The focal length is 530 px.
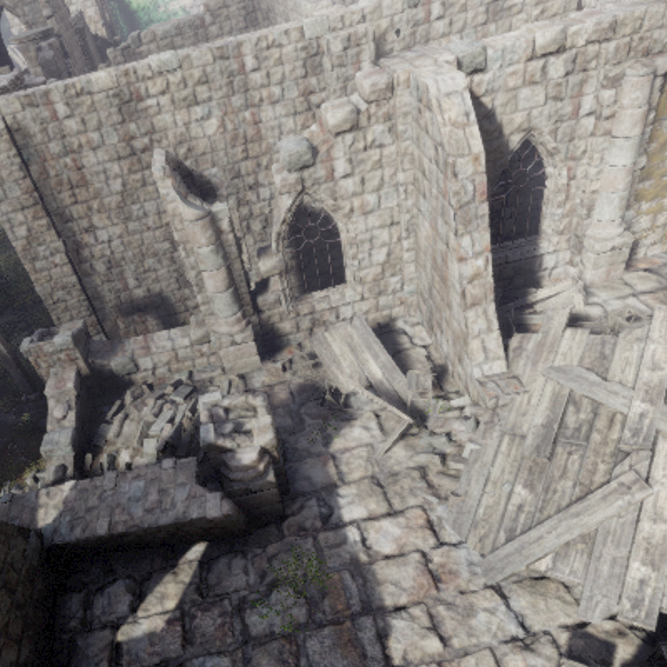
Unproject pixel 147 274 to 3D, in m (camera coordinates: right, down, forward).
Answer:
(-5.95, -1.78, 16.92)

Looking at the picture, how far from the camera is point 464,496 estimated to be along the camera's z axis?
33.2 ft

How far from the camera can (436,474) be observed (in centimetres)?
1075

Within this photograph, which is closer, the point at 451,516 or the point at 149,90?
the point at 451,516

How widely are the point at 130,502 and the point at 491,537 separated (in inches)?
266

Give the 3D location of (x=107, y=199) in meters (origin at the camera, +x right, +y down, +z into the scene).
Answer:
(-6.53, -3.74, 15.51)

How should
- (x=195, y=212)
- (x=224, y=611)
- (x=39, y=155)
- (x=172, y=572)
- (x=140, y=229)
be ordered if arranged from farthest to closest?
(x=140, y=229) > (x=39, y=155) > (x=195, y=212) > (x=172, y=572) > (x=224, y=611)

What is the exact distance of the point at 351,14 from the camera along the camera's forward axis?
14.9 m

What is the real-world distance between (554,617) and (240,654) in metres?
5.14

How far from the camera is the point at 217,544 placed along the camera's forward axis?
1004 centimetres

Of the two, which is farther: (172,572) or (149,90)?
(149,90)

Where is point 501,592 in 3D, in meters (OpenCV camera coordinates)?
(2.80, 4.39, 8.68)

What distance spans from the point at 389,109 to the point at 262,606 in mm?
10500

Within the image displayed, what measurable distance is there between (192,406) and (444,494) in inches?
252

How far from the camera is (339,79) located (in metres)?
15.4

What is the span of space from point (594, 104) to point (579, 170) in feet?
4.79

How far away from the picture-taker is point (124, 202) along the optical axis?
15675 millimetres

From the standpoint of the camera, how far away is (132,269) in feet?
54.8

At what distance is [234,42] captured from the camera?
14.5 meters

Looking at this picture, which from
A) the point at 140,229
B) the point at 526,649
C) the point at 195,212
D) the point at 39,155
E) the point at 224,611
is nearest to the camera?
the point at 526,649

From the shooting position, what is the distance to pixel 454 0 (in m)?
15.5

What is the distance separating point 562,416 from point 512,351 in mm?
2019

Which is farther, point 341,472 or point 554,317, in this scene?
point 554,317
